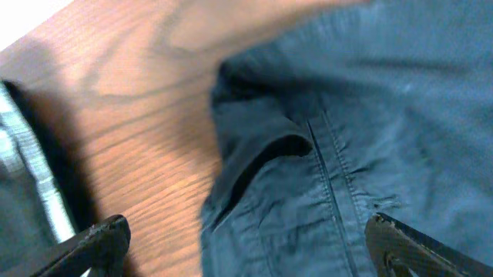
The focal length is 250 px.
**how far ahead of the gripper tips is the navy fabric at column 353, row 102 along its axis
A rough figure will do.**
About 4 in.

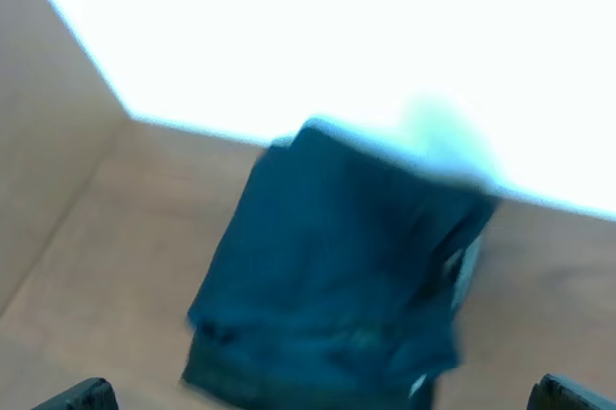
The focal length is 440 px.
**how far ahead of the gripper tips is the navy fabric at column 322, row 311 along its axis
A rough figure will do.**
About 10 in.

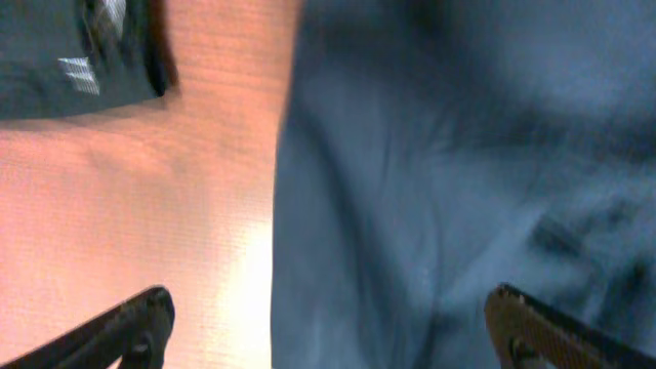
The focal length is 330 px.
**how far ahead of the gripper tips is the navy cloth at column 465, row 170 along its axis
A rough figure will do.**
About 5 in.

